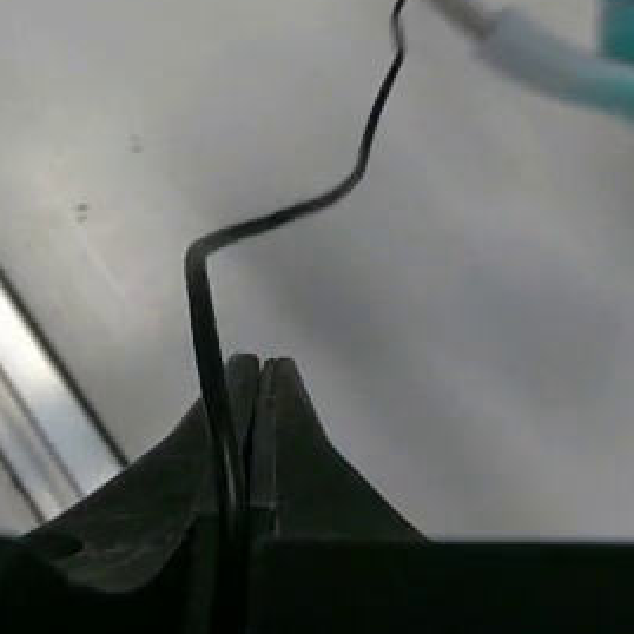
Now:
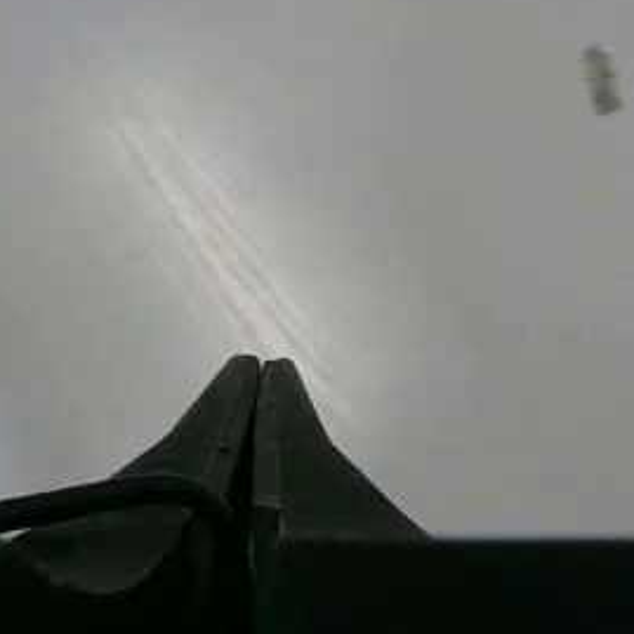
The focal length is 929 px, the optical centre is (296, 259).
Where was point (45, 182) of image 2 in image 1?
[347, 136]
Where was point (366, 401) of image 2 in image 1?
[628, 321]
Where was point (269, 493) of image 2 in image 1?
on the gripper
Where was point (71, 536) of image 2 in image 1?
on the gripper
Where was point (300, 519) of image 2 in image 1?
on the gripper
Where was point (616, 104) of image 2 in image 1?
out of view
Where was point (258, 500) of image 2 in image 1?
on the gripper
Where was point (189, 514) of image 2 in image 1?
on the gripper
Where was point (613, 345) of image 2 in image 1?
out of view
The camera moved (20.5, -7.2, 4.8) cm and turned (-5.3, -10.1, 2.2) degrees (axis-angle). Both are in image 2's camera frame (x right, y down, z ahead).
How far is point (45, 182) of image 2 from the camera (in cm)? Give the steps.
Match in image 1: (347, 136)
Lens distortion: small
With the camera's turn undone = (347, 136) rotated by (5.3, 10.1, -2.2) degrees = (510, 37)
Parallax in x = 510 − 45 = 465 px
Pixels from centre = 510 − 296 = 214 px
Depth = (focal length × move right − pixels from centre × move ahead) / parallax = (929 × 20.5 − 214 × 4.8) / 465 = (19044.5 − 1027.2) / 465 = 18017.3 / 465 = 38.7 cm
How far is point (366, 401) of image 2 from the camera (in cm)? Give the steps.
Match in image 1: (628, 321)
Lens distortion: small
With the camera's turn undone = (628, 321) rotated by (5.3, 10.1, -2.2) degrees = (827, 219)
Parallax in x = 827 − 366 = 461 px
Pixels from centre = 827 − 296 = 531 px
Depth = (focal length × move right − pixels from centre × move ahead) / parallax = (929 × 20.5 − 531 × 4.8) / 461 = (19044.5 − 2548.8) / 461 = 16495.7 / 461 = 35.8 cm
